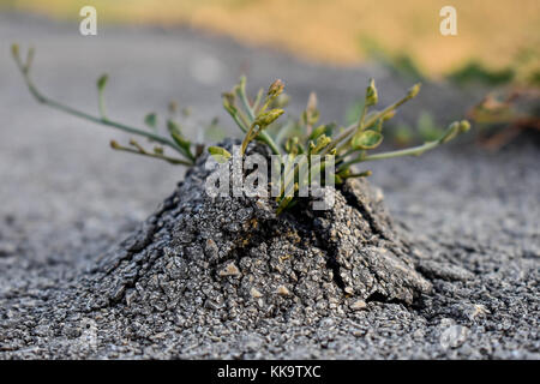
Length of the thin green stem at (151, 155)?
About 3.6 cm.

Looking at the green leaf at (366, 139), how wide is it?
About 0.6 cm.

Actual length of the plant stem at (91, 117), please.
About 9.1 cm.

